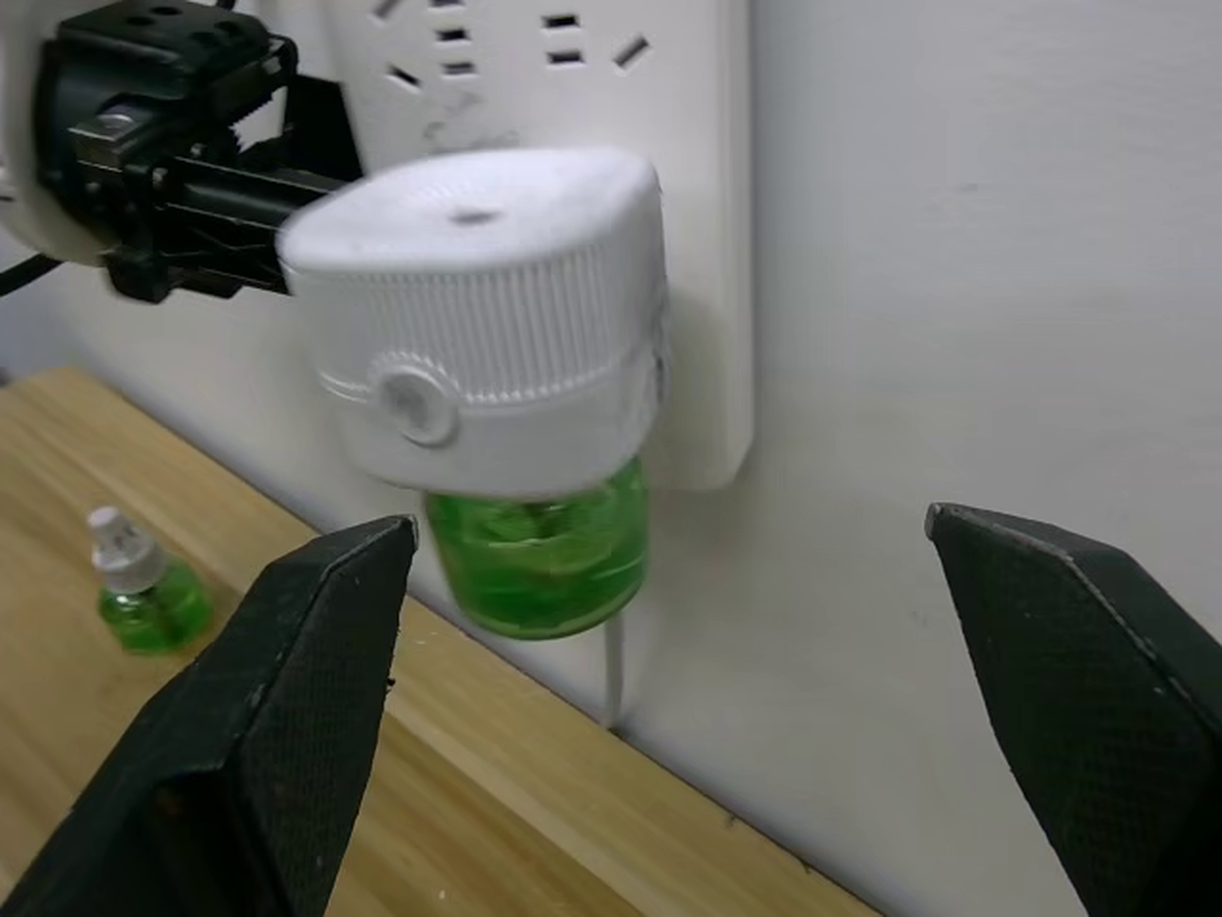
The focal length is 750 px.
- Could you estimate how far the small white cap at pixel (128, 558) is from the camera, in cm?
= 33.7
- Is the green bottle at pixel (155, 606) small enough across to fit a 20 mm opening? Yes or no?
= no
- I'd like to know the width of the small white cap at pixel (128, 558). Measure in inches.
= 1.0
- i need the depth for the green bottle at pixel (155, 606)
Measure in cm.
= 35.0
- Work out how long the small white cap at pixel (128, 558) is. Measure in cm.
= 3.9
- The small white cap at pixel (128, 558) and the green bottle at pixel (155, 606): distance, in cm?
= 2.8
